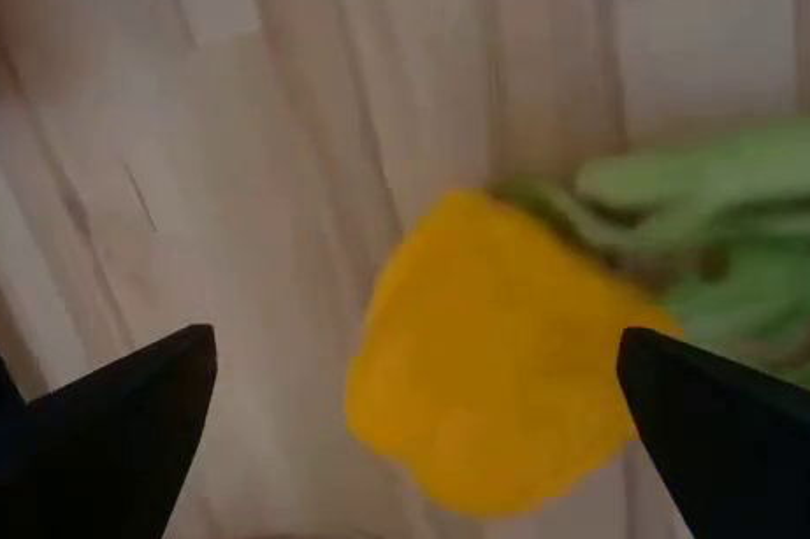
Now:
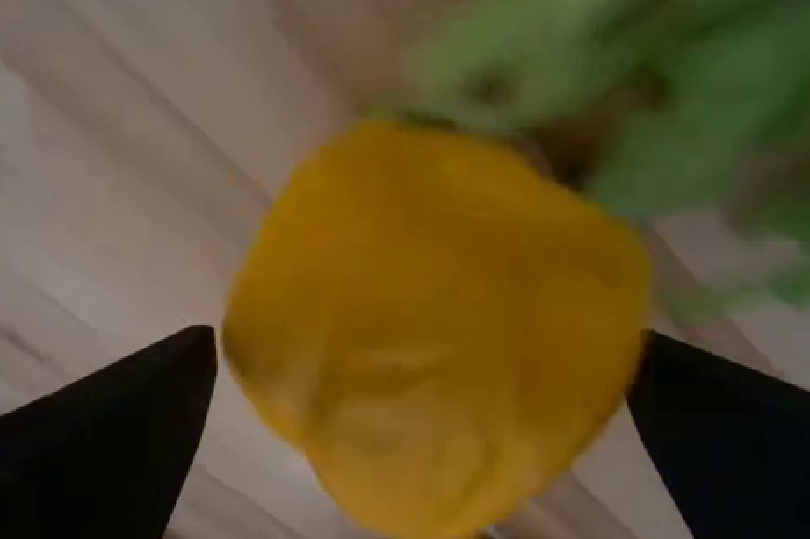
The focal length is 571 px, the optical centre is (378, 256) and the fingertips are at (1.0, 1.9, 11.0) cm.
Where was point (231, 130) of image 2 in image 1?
[397, 137]
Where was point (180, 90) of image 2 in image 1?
[378, 87]
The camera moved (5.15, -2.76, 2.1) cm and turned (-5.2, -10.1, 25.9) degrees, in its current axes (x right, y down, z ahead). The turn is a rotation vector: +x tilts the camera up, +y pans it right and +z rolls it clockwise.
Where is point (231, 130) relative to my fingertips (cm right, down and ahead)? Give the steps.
Match in image 1: (397, 137)
Lens distortion: small
With the camera's turn undone = (397, 137) rotated by (5.2, 10.1, -25.9) degrees = (429, 62)
Disparity in x = 429 - 231 = 198 px
Pixels from centre = 429 - 378 = 51 px
Depth = (focal length × move right - pixels from centre × move ahead) / disparity = (571 × 5.15 - 51 × 2.1) / 198 = (2940.65 - 107.1) / 198 = 2833.55 / 198 = 14.3 cm
Right of the camera = (x - centre x) × depth / focal length = (231 - 378) × 14.3 / 571 = -3.7 cm
Down from the camera = (y - centre y) × depth / focal length = (130 - 256) × 14.3 / 571 = -3.2 cm
From the fingertips = (right, down, depth) - fingertips = (-3.7, -3.2, 14.3) - (1.0, 1.9, 11.0) = (-4.7, -5.1, 3.3) cm
Would the fingertips close on that exact spot? no
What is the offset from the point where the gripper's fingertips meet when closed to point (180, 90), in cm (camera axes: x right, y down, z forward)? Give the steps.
Match in image 1: (378, 87)
Lens distortion: small
With the camera's turn undone = (378, 87) rotated by (5.2, 10.1, -25.9) degrees = (389, 25)
Disparity in x = 389 - 180 = 209 px
Pixels from centre = 389 - 378 = 11 px
Depth = (focal length × move right - pixels from centre × move ahead) / disparity = (571 × 5.15 - 11 × 2.1) / 209 = (2940.65 - 23.1) / 209 = 2917.55 / 209 = 14.0 cm
Right of the camera = (x - centre x) × depth / focal length = (180 - 378) × 14.0 / 571 = -4.9 cm
Down from the camera = (y - centre y) × depth / focal length = (90 - 256) × 14.0 / 571 = -4.1 cm
From the fingertips = (right, down, depth) - fingertips = (-4.9, -4.1, 14.0) - (1.0, 1.9, 11.0) = (-5.9, -6.0, 3.0) cm
Would the fingertips close on that exact spot? no
